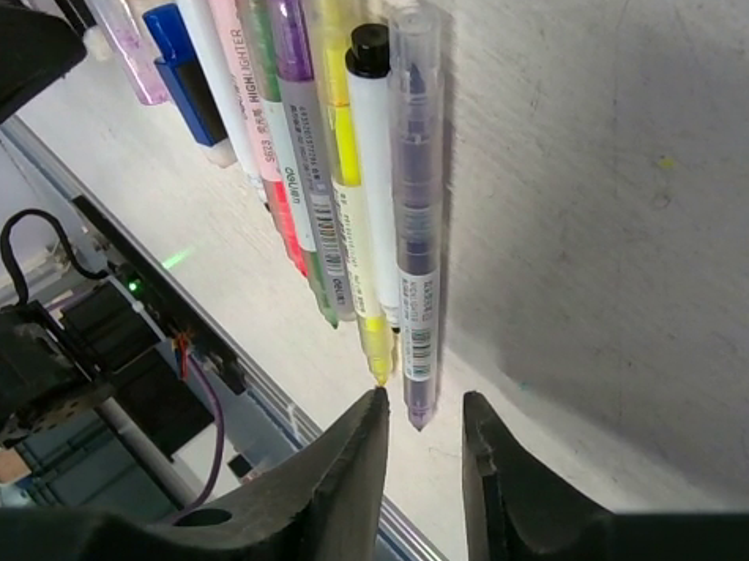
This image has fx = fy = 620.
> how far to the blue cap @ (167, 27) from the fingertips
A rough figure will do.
Roughly 11 cm.
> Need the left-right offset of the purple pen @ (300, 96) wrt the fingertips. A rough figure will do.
That's 2 cm left.
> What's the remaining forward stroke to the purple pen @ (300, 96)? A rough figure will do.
Approx. 3 cm.
